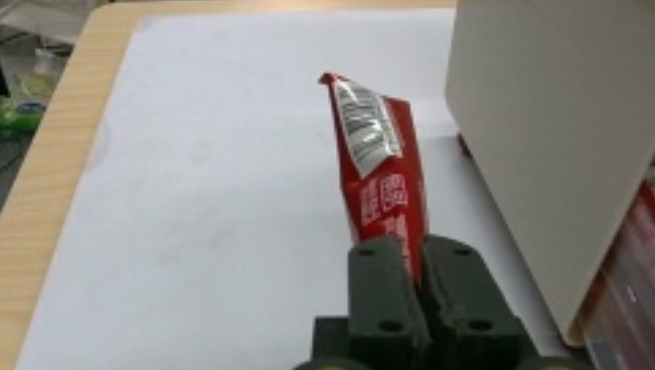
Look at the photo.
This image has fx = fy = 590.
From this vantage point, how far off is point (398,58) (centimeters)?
roughly 38.9 centimeters

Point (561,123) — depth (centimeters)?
roughly 18.5 centimeters

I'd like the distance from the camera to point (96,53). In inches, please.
roughly 17.3 inches

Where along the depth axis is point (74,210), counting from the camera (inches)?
roughly 10.8 inches

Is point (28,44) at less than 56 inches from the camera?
no

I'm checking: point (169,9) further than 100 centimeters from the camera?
no

